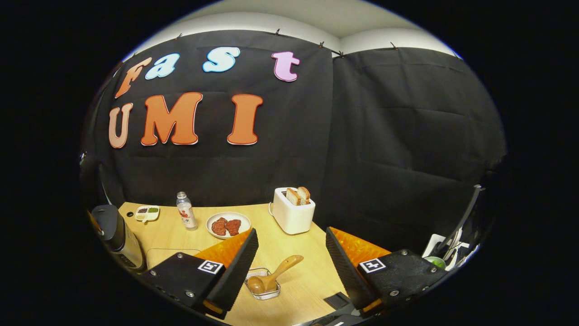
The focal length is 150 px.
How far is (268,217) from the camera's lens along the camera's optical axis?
704 millimetres

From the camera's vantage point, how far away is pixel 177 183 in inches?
25.82

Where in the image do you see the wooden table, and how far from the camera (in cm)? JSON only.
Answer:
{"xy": [293, 250], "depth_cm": 47.0}

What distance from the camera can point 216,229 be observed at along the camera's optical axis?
0.52 metres

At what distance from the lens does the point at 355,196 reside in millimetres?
806

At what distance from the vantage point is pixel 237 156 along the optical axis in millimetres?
786

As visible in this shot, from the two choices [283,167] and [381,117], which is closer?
[381,117]

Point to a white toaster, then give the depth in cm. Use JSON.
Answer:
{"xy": [292, 212], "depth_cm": 53.5}

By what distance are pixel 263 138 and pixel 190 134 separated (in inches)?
16.87

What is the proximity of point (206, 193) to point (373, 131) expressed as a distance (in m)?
1.07

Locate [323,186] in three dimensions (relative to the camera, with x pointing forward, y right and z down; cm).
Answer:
(102.8, 23.8, 16.7)

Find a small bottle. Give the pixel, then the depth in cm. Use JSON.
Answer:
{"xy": [186, 210], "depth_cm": 45.5}

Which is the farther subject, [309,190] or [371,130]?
[309,190]

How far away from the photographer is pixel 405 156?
565mm

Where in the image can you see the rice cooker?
[118,237]

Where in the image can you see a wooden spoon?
(277, 272)

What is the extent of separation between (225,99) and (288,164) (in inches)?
23.53

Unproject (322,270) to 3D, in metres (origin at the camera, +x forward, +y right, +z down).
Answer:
(0.360, 0.107, 0.394)

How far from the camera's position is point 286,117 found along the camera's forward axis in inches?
33.59

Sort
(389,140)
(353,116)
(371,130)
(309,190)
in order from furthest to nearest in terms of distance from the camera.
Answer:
(309,190)
(353,116)
(371,130)
(389,140)

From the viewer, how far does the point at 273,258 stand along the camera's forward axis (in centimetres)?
41.6

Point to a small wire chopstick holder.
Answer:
(266, 296)

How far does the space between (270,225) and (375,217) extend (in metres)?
0.57
